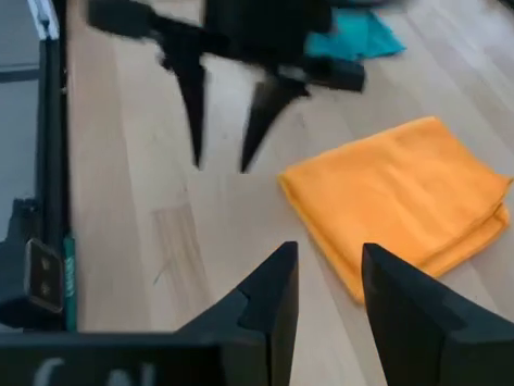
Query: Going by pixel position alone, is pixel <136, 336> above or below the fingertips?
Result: Pixel <136, 336> appears below the fingertips in the photo.
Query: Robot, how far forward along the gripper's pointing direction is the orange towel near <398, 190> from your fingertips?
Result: In the gripper's forward direction, the gap from the tips to the orange towel near <398, 190> measures 25 cm.
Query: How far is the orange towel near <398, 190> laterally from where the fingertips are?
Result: To line the gripper up with the orange towel near <398, 190>, it needs to move 9 cm to the right.
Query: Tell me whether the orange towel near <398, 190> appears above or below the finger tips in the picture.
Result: In the picture, the orange towel near <398, 190> is above the finger tips.
